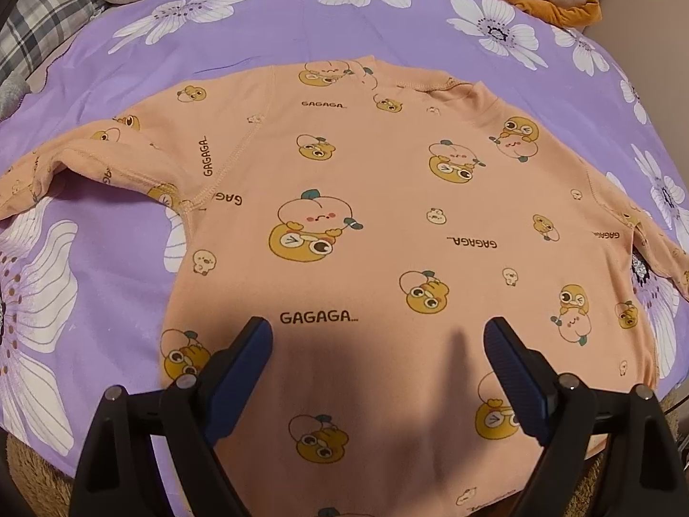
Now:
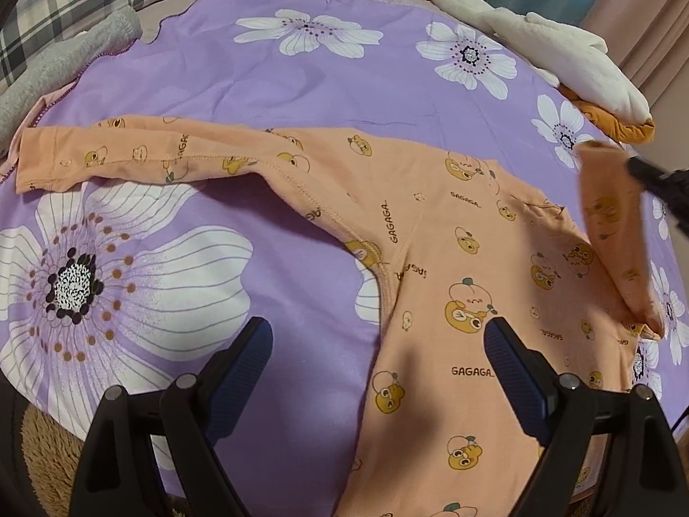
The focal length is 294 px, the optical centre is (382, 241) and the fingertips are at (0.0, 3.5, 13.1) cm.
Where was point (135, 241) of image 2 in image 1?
[20, 260]
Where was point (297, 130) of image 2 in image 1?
[134, 106]
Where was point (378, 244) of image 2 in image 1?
[174, 183]
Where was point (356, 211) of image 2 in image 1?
[154, 157]
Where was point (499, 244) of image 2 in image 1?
[371, 142]
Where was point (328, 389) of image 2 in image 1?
[124, 359]
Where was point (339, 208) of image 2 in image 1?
[133, 161]
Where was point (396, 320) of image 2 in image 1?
[186, 263]
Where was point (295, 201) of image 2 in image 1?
[91, 171]
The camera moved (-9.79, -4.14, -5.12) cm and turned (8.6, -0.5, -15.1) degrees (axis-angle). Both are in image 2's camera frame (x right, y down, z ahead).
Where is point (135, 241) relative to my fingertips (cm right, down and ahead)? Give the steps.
Same point in image 1: (20, 260)
Lens distortion: too large to triangulate
Estimated depth: about 13.1 cm
Right of the camera: about -15.0 cm
Down from the camera: about 0.0 cm
Offset = (right, down, depth) - fingertips = (-15.0, 0.0, 13.1) - (0.0, 3.5, 13.1) = (-15.0, -3.5, 0.0) cm
If I closed now, would that point be between the fingertips? no
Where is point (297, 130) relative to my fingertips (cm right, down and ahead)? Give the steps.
Same point in image 1: (134, 106)
Lens distortion: too large to triangulate
Estimated depth: about 22.7 cm
Right of the camera: about -7.2 cm
Down from the camera: about -9.4 cm
Offset = (right, down, depth) - fingertips = (-7.2, -9.4, 22.7) - (0.0, 3.5, 13.1) = (-7.2, -12.9, 9.6) cm
If I closed now, would that point be between the fingertips? no
